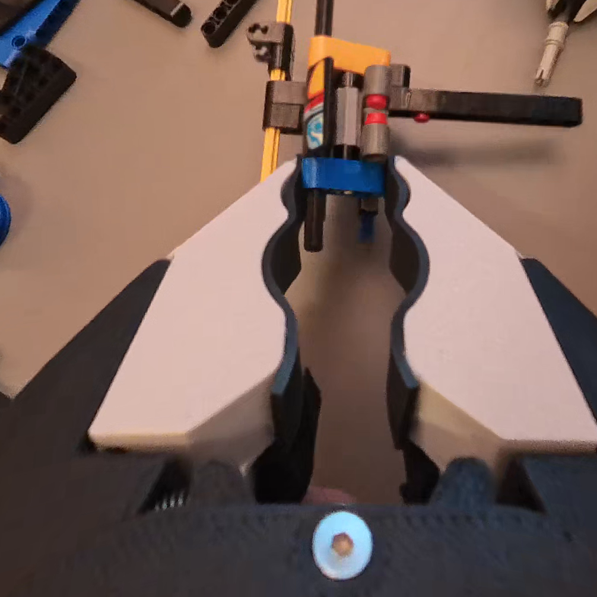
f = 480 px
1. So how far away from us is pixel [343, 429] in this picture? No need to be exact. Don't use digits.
Sixteen centimetres.
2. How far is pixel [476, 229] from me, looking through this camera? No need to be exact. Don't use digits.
Ten centimetres.
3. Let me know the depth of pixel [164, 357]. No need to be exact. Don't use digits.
Eight centimetres.
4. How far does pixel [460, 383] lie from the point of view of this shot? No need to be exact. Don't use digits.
Seven centimetres.
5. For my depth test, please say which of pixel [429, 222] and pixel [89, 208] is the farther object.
Pixel [89, 208].
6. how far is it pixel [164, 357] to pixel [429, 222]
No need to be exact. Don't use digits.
Six centimetres.
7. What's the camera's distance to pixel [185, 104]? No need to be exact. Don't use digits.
Nineteen centimetres.
